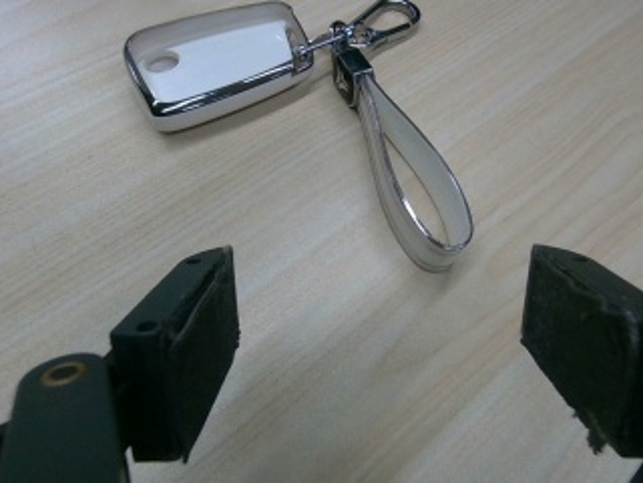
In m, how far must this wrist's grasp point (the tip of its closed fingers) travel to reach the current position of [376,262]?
0.028

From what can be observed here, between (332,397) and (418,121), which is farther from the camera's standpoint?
(418,121)

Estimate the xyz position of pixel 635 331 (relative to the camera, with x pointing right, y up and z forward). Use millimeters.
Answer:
(47, -13, 62)

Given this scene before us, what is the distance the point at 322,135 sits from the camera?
16.3 cm

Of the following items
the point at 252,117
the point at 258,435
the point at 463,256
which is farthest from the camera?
the point at 252,117

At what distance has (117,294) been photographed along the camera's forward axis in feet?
0.433

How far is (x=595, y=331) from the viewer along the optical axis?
0.070 metres

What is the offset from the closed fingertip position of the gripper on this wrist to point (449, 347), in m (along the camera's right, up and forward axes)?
(0.022, -0.024, 0.016)

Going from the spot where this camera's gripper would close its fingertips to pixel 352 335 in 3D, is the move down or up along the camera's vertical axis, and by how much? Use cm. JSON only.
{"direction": "down", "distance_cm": 2.0}

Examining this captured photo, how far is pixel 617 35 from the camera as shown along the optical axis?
20.1 cm

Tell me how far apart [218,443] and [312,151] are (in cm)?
9.9

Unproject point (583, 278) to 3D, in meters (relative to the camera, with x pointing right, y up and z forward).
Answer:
(0.048, -0.007, 0.076)

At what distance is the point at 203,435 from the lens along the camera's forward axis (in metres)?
0.115

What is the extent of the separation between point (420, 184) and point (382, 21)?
91mm

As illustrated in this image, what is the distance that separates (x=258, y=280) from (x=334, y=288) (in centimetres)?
2.4

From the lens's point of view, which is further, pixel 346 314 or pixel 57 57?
pixel 57 57

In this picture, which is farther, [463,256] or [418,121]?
[418,121]

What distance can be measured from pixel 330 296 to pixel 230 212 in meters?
0.044

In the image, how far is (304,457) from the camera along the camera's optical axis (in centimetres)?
11.4

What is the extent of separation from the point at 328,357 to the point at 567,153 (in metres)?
0.123

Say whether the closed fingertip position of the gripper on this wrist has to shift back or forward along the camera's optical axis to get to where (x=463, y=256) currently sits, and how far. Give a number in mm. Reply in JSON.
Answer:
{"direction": "forward", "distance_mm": 30}

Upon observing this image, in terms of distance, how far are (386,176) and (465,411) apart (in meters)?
0.074

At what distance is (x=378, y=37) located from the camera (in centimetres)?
18.2

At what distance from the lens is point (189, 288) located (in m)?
0.079

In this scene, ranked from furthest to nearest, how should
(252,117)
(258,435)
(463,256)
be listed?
(252,117)
(463,256)
(258,435)

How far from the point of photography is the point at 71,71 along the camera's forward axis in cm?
17.1

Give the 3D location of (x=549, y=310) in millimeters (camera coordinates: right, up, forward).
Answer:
(45, -14, 84)
